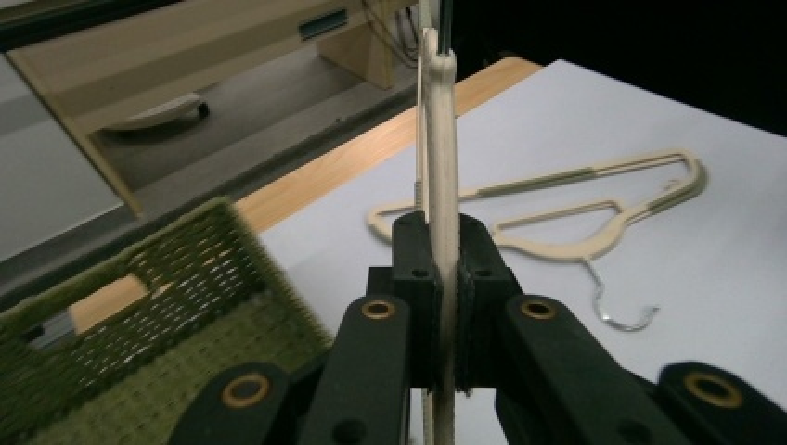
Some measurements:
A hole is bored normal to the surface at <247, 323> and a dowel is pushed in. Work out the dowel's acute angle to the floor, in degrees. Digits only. 90
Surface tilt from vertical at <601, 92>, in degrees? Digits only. 90
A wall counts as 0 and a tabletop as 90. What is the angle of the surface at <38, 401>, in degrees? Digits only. 1
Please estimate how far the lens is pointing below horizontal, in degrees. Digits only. 47
